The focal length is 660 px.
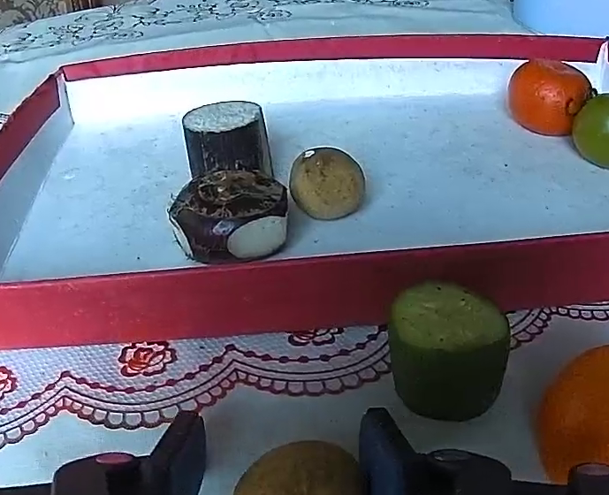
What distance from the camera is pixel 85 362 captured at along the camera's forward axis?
0.201 metres

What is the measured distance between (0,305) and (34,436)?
41mm

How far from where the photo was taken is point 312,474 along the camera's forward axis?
0.132 metres

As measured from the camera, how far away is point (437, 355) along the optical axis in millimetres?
164

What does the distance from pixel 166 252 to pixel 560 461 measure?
0.527 ft

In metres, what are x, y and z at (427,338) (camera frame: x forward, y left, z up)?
(0.166, -0.031, -0.023)

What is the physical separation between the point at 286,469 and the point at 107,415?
7.3 cm

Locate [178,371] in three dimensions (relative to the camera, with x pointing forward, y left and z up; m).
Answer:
(0.196, 0.038, -0.038)

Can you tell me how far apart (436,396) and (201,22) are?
1.393 ft

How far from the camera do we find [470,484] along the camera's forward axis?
9.1 cm

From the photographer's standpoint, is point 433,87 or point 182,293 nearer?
point 182,293

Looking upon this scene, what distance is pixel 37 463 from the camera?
6.60 inches

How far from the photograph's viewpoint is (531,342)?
200mm

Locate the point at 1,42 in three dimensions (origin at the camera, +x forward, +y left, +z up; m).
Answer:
(0.541, 0.275, 0.189)

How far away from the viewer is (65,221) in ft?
0.881

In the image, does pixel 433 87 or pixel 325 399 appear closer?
pixel 325 399

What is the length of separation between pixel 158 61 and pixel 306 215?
0.464 ft

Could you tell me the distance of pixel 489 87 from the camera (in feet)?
1.166

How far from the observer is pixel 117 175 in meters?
0.298

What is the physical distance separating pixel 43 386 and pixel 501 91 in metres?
0.284
